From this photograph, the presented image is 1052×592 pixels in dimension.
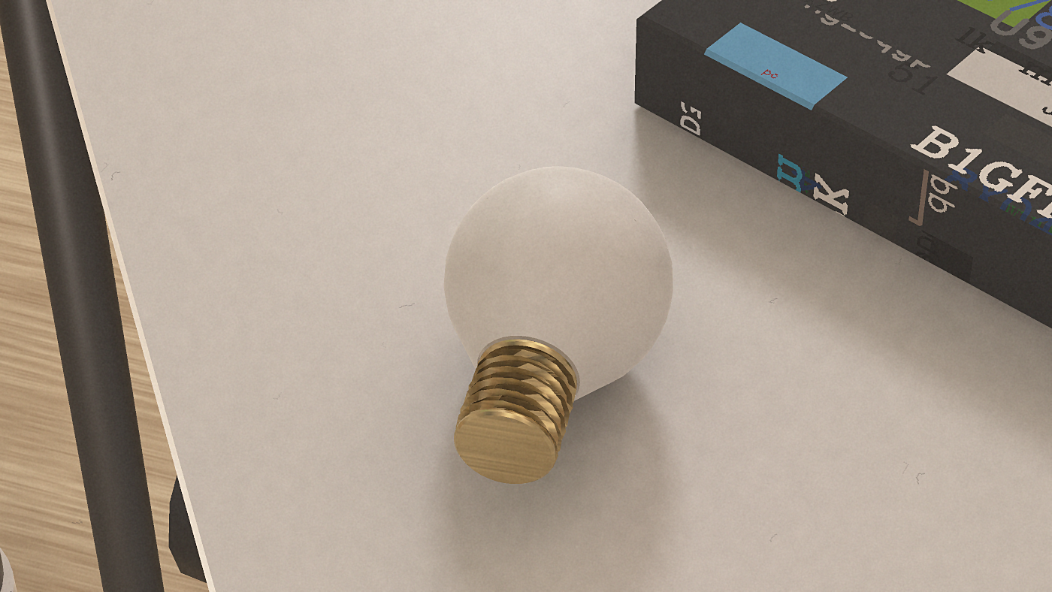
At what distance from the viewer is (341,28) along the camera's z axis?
1.752 feet

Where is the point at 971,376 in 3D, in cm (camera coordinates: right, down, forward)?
(7.6, 1.4, 46.5)

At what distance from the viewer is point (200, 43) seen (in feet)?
1.742

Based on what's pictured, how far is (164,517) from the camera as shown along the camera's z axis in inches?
50.11

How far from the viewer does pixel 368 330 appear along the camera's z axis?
47.4cm

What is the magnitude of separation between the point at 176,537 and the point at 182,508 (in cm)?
1.6

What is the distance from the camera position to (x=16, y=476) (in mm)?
1292

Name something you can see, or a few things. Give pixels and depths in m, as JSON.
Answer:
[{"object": "bulb", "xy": [549, 309], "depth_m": 0.434}]

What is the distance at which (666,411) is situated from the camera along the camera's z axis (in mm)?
459

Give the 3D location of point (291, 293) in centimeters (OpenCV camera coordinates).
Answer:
(-4.1, 0.0, 48.1)

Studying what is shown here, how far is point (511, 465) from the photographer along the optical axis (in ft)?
1.409

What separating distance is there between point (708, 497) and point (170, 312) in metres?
0.102

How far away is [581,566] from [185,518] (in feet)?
2.218

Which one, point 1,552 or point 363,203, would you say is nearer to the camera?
point 363,203

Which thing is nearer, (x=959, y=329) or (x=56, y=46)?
(x=959, y=329)

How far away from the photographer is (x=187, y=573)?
1.121m

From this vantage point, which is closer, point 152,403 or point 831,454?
point 831,454

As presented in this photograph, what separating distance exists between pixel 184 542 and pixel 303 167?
616 millimetres
